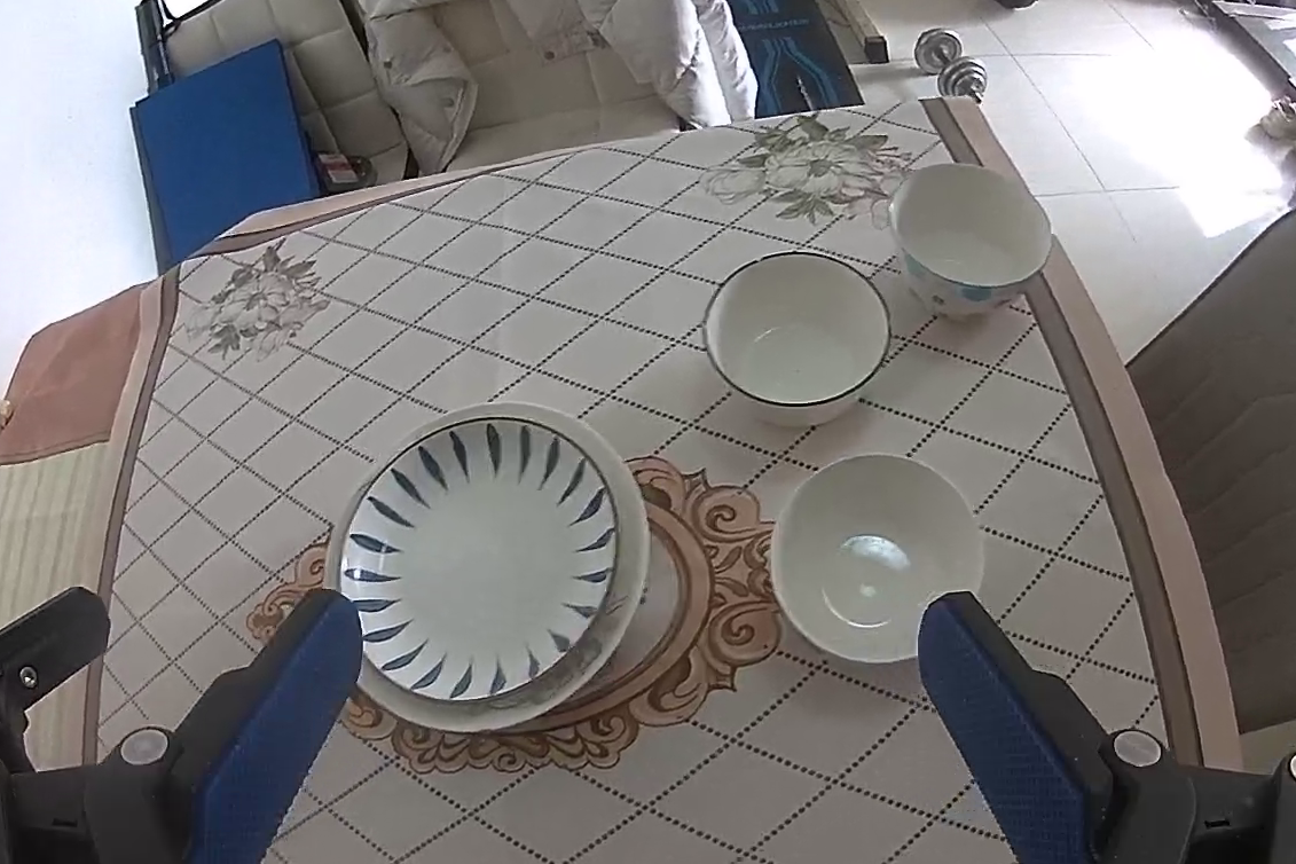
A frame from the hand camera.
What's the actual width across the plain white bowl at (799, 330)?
Roughly 11.0cm.

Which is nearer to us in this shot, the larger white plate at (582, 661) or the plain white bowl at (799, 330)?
Closer: the larger white plate

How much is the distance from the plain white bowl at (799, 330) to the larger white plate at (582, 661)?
roughly 25.7cm

